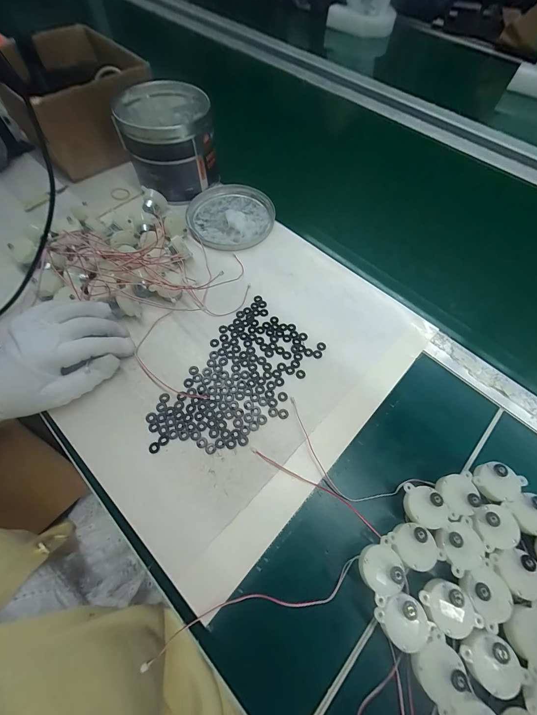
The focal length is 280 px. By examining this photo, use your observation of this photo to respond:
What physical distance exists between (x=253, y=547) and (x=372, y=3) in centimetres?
123.2

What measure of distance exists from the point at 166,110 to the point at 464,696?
72.0 centimetres

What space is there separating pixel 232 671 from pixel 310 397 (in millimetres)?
227

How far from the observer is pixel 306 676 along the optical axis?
0.689 ft

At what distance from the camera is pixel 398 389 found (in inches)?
12.21

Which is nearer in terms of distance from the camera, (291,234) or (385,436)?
(385,436)

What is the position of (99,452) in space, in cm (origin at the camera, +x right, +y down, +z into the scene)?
(-16.3, 9.2, 27.0)

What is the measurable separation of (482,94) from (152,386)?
1.146m

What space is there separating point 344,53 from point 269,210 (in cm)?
91.0

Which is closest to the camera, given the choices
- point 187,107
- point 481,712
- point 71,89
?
point 481,712

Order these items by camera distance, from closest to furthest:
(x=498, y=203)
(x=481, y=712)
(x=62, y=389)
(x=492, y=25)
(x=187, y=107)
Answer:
(x=481, y=712)
(x=62, y=389)
(x=187, y=107)
(x=498, y=203)
(x=492, y=25)

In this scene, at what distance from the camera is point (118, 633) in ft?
0.713

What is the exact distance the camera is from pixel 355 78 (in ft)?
2.078

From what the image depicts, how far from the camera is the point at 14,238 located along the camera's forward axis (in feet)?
1.164

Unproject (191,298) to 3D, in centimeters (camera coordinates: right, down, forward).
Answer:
(-9.7, -7.4, 35.3)

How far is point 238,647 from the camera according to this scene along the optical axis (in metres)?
0.218

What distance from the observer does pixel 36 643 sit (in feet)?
0.589

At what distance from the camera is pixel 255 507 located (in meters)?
0.255

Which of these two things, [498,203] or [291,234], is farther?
[498,203]

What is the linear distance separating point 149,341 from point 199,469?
159 mm

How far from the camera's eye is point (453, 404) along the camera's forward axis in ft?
1.004

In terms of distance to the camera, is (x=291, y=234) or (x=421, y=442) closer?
(x=421, y=442)

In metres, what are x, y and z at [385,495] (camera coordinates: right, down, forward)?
(0.109, 0.129, 0.261)
